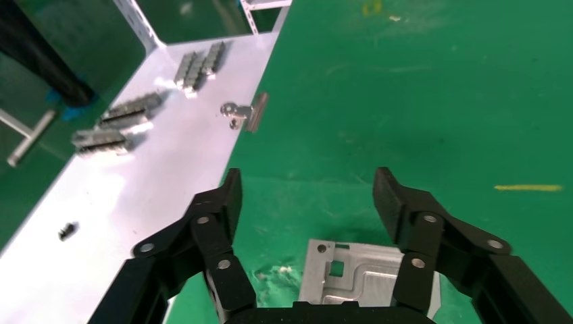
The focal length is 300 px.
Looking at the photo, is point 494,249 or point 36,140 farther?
point 36,140

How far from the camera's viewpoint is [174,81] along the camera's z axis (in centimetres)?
71.2

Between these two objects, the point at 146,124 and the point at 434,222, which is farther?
the point at 146,124

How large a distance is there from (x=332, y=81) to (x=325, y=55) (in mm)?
66

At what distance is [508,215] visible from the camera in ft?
0.872

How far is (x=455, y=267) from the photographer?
4.29 inches

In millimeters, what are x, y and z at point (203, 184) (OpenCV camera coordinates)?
(-149, 34, 519)

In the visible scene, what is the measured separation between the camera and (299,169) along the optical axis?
1.146 ft

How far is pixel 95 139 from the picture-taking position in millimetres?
644

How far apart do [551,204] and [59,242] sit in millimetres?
708

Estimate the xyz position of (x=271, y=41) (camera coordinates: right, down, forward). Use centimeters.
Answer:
(-3.8, -30.7, 72.5)

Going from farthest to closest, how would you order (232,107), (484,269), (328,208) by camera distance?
(232,107)
(328,208)
(484,269)

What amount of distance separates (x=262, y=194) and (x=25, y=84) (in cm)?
281.9

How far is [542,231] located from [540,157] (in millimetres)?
81

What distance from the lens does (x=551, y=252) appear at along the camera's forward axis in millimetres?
242

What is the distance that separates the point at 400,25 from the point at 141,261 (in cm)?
49.6

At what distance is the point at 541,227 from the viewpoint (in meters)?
0.254

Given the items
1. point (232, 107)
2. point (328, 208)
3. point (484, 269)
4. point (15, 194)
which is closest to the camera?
point (484, 269)

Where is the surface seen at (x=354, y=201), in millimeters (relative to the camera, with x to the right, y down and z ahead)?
(71, 38, 311)

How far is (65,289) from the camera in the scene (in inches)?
18.33

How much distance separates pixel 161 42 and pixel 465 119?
2.734 ft

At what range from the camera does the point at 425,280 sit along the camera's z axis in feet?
0.281

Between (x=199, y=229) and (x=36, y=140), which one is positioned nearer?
(x=199, y=229)
